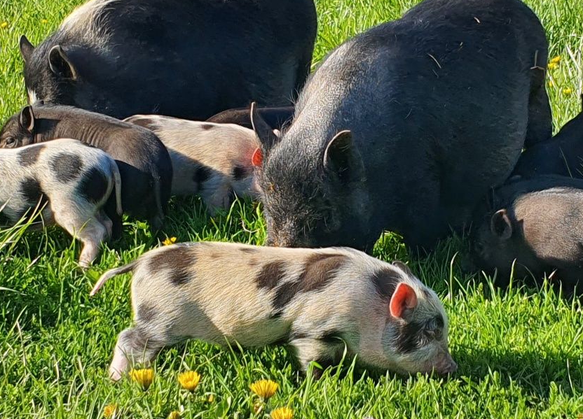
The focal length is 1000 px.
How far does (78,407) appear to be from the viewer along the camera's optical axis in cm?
277

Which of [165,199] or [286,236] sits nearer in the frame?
[286,236]

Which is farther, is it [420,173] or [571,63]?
[571,63]

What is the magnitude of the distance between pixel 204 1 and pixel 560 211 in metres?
2.48

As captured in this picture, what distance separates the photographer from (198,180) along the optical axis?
4.62 meters

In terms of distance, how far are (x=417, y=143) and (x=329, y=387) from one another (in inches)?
53.4

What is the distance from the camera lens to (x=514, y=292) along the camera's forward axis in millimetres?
3858

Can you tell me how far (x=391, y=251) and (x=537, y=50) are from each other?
1300 mm

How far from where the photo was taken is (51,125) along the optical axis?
4.57 meters

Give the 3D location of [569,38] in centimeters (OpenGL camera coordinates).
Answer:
(174, 107, -618)

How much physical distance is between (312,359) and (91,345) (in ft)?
2.43

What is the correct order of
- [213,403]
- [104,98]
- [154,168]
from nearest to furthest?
1. [213,403]
2. [154,168]
3. [104,98]

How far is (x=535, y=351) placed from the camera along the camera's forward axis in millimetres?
3348

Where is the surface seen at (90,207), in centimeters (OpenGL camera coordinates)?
(-80, 1, -398)

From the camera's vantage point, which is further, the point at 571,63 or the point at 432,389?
the point at 571,63

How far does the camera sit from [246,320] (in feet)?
10.2

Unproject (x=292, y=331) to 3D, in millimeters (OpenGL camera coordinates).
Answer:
(4, -381, -3132)

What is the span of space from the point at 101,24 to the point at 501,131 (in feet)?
7.03

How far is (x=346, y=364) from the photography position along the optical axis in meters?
3.25

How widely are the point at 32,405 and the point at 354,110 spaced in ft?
5.81

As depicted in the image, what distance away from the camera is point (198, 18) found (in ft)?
17.6

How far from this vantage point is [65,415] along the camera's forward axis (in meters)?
2.68

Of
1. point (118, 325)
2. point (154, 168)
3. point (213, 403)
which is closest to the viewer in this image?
point (213, 403)
